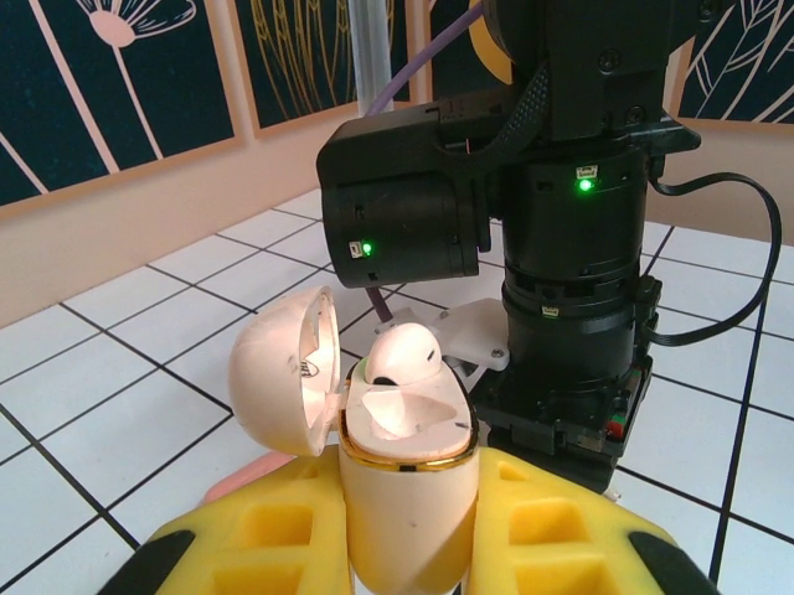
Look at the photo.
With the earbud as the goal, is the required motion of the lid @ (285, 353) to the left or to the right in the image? right
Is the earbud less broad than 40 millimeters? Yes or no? yes
